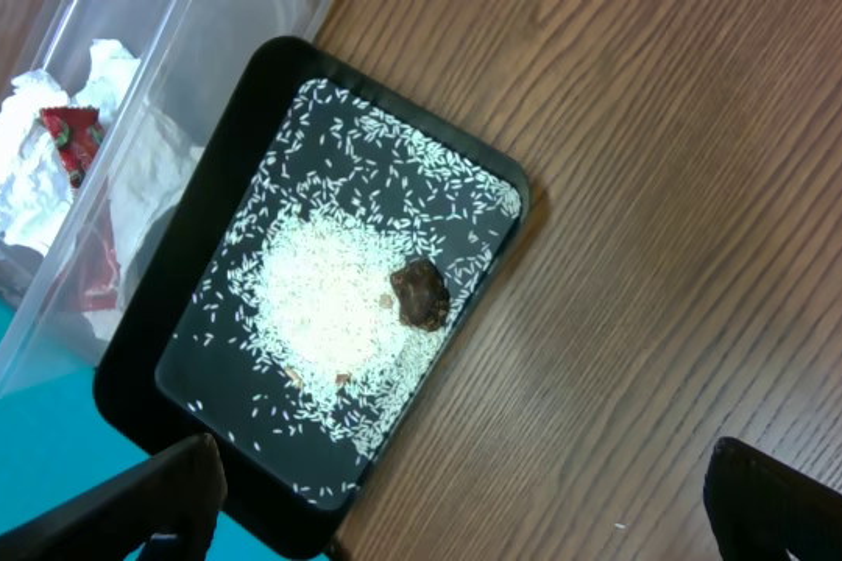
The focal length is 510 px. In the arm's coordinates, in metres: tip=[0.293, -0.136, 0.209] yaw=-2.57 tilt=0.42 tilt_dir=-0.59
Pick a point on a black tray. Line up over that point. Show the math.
Black tray: at (173, 352)
Going straight down, the gripper lands at: (524, 319)
Gap right in the picture ≈ -0.247 m
Gap up in the picture ≈ -0.033 m
Picture right, in the arm's axes = (cos(yaw), sin(yaw)) = (cos(-2.57), sin(-2.57)) = (-0.841, -0.541)
Picture up, in the arm's axes = (-sin(yaw), cos(yaw)) = (0.541, -0.841)
Move = gap right * picture right + gap up * picture up = -0.247 * (-0.841, -0.541) + (-0.033) * (0.541, -0.841) = (0.190, 0.161) m
Target = tip + move = (0.293, -0.136) + (0.190, 0.161) = (0.483, 0.025) m
Length of the move = sqrt(0.190^2 + 0.161^2) = 0.249 m
Lined up before the move (within 0.02 m)? 0.249 >= 0.02, so no
